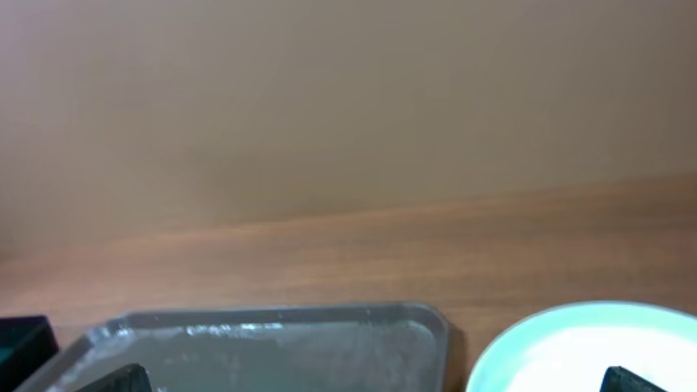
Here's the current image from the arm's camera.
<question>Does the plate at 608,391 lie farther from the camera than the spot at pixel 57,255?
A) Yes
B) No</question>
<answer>B</answer>
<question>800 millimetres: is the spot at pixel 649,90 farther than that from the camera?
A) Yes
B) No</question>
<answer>B</answer>
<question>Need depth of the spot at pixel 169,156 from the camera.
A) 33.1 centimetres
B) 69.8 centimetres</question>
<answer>B</answer>
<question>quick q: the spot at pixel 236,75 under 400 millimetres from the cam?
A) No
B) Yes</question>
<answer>A</answer>
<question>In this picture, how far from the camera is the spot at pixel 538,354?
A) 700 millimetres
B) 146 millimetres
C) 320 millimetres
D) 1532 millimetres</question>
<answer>C</answer>
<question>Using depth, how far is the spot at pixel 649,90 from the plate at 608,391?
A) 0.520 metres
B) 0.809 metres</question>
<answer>A</answer>
